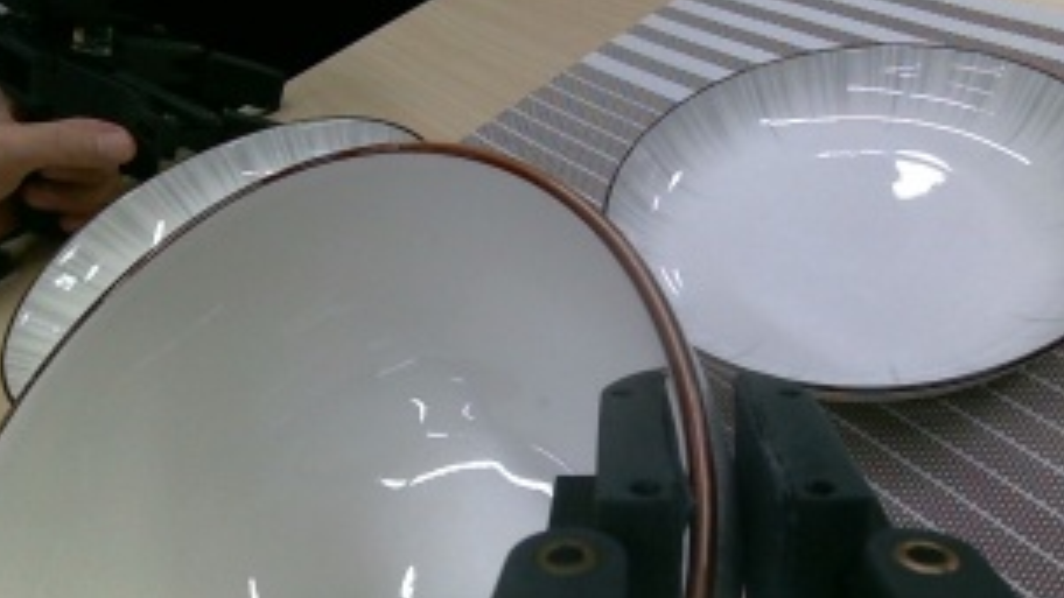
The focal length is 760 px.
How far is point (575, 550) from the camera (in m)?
0.071
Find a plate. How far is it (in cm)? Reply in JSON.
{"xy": [218, 169], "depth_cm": 35.3}
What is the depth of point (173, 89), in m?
0.408
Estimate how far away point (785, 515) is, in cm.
7.7
